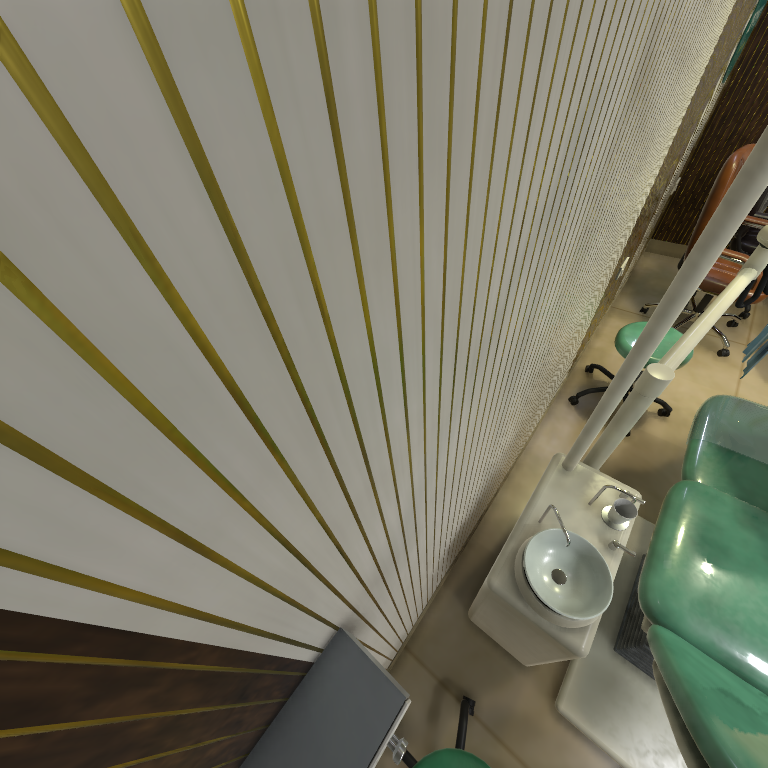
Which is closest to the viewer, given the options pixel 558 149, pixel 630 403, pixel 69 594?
pixel 69 594

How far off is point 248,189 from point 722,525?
1.864 metres

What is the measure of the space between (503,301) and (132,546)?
1.675 ft

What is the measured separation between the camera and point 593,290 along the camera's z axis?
1.399m

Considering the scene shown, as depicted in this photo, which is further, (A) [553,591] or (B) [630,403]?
(B) [630,403]

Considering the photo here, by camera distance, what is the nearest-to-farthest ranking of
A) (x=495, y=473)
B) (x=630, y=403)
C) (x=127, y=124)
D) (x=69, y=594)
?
(x=127, y=124)
(x=69, y=594)
(x=630, y=403)
(x=495, y=473)

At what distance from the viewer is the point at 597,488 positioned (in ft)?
3.978

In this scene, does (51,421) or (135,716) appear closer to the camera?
(51,421)

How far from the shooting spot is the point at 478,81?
0.246 m

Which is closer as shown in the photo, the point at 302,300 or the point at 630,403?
the point at 302,300

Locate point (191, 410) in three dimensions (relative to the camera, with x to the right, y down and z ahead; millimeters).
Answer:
(-102, 14, 179)

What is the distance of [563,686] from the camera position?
4.545 ft

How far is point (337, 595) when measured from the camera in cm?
49.5

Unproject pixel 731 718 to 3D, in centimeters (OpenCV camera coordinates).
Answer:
(76.5, 73.7, 74.1)

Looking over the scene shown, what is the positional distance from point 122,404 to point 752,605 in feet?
5.900

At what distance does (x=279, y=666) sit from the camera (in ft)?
1.433

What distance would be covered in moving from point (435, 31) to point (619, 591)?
210.0 centimetres

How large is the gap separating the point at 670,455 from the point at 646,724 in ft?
4.443

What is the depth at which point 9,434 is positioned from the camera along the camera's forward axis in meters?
0.124

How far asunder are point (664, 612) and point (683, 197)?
11.819 ft

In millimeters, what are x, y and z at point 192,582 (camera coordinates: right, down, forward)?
(-135, 140, 237)

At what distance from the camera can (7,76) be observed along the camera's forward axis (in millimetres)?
92

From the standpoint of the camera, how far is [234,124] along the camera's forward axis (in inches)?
5.44
